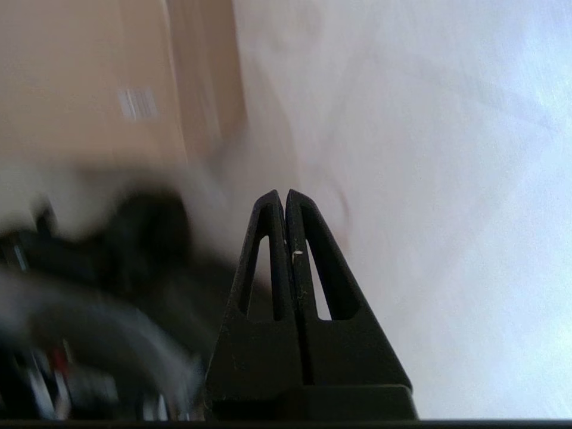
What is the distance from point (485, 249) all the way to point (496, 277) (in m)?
0.040

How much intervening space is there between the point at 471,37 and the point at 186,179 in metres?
0.407

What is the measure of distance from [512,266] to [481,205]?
0.087m

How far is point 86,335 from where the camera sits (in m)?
0.397

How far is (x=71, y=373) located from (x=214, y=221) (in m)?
0.283

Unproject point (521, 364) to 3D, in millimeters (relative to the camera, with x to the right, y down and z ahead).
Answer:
(311, 199, 533)

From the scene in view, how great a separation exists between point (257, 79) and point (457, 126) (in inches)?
9.66

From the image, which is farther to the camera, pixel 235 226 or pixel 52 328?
pixel 235 226

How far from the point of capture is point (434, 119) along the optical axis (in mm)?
458

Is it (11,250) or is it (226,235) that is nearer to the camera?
(11,250)

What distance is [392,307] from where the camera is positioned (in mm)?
563

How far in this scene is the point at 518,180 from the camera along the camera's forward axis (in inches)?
18.14

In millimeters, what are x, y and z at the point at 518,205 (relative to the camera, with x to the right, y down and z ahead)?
(270, -10, 470)

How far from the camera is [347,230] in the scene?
21.35 inches

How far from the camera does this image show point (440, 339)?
55.8 cm

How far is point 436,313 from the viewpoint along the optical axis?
54.6 centimetres

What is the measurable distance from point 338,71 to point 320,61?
0.024 meters

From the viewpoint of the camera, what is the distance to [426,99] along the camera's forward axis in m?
0.451

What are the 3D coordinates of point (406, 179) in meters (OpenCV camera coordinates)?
(0.149, -0.044, 0.495)

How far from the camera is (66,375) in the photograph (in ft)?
1.468
